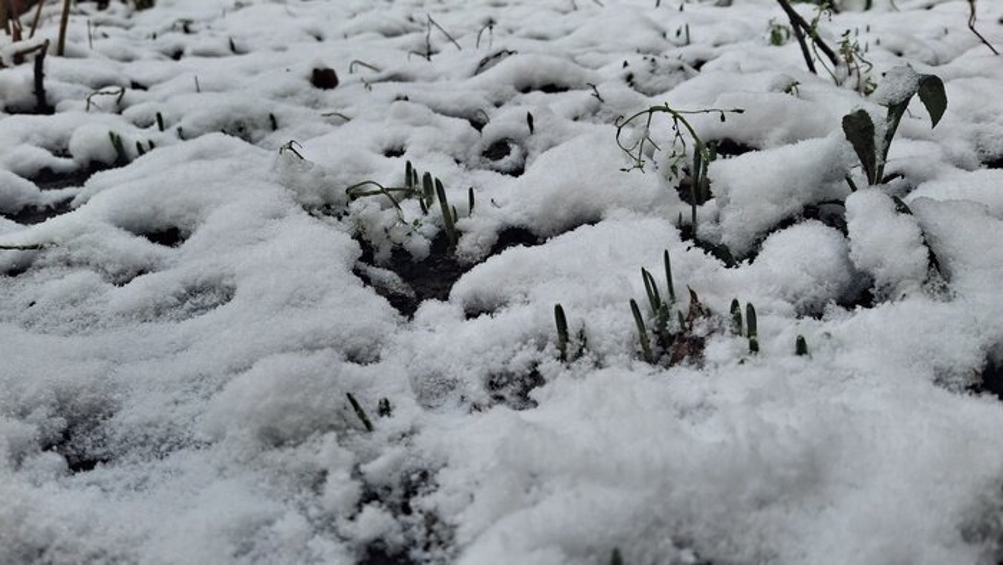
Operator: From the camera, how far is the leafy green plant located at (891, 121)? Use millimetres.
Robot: 760 millimetres
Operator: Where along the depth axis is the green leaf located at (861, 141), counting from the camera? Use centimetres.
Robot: 75.0 centimetres
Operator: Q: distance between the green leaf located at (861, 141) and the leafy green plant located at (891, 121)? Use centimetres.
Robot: 3.4 centimetres
